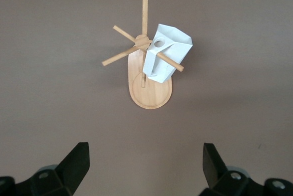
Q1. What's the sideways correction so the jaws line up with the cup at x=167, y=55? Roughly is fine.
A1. Right: 28 millimetres

